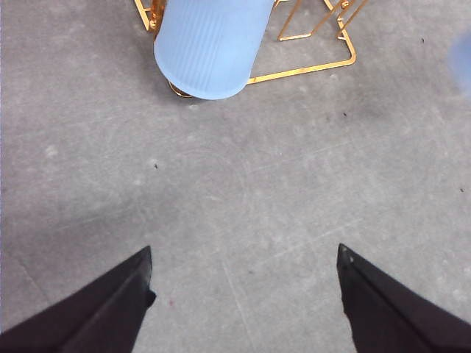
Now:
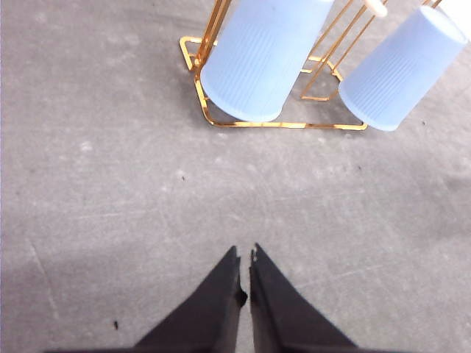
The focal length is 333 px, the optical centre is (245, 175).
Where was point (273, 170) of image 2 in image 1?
[250, 137]
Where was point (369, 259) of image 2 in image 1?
[350, 214]
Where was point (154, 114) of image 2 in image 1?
[115, 97]
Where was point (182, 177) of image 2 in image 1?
[155, 165]
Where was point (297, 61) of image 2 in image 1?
[254, 35]
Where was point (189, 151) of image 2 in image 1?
[159, 133]
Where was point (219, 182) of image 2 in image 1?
[194, 162]
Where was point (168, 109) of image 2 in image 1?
[129, 87]
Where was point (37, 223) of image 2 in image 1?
[21, 242]
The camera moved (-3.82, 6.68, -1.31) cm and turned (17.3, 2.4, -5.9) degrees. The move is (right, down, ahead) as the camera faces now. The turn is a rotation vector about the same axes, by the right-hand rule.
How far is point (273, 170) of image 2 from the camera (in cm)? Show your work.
Match in image 1: (250, 137)
Lens distortion: small
With the camera's turn undone = (250, 137) rotated by (-17.3, -2.4, 5.9) degrees = (235, 238)
Parallax in y = 238 - 170 = 68 px
Pixels from centre = 238 - 175 = 63 px
Depth = (focal length * move down - pixels from centre * move ahead) / parallax = (333 * 6.68 - 63 * (-1.31)) / 68 = (2224.44 - (-82.53)) / 68 = 2306.97 / 68 = 33.9 cm
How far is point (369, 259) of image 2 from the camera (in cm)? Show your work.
Match in image 1: (350, 214)
Lens distortion: small
With the camera's turn undone = (350, 214) rotated by (-17.3, -2.4, 5.9) degrees = (333, 333)
Parallax in y = 333 - 259 = 74 px
Pixels from centre = 333 - 175 = 158 px
Depth = (focal length * move down - pixels from centre * move ahead) / parallax = (333 * 6.68 - 158 * (-1.31)) / 74 = (2224.44 - (-206.98)) / 74 = 2431.42 / 74 = 32.9 cm
